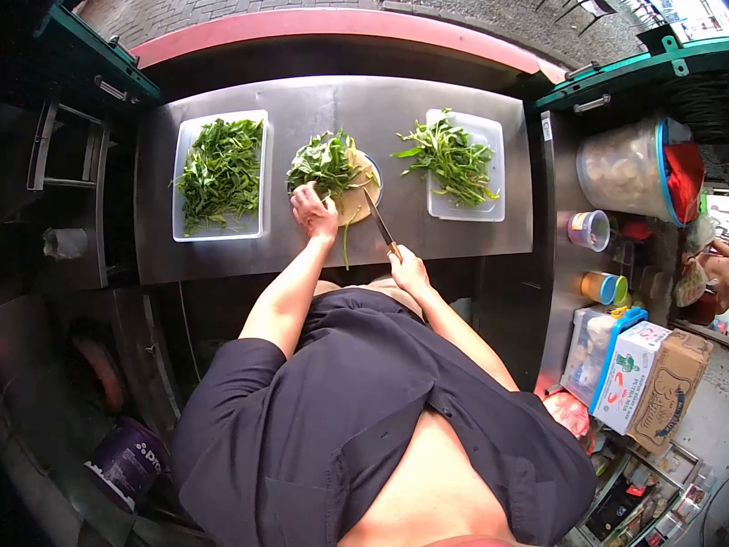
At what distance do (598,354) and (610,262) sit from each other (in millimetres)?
444

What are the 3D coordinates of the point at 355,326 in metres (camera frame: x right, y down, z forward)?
(-0.013, 0.081, 0.424)

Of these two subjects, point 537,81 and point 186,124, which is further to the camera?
point 537,81

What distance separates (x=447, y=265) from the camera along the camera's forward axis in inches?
68.14

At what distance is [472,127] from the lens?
768mm

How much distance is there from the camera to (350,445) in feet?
0.56

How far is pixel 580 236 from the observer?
0.79 meters

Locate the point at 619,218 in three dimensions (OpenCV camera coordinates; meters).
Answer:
(1.079, -0.240, 0.805)

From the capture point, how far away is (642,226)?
0.70 m

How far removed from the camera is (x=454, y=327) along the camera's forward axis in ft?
1.75

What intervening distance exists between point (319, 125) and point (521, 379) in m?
1.28

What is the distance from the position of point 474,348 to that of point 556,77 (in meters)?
1.22

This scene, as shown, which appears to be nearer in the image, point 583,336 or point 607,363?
point 607,363

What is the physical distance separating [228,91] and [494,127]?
2.822ft

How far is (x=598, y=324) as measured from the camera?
0.80m

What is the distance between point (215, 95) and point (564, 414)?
1.77 metres

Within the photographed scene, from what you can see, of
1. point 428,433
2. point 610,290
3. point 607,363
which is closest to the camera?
point 428,433

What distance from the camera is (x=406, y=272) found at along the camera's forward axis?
636 mm

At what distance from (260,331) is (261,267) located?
41.8 cm

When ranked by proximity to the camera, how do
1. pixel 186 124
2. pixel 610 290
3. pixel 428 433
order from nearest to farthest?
pixel 428 433 → pixel 186 124 → pixel 610 290

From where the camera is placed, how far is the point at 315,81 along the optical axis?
27.26 inches

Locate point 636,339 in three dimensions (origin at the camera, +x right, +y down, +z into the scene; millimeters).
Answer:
(934, 234, 602)
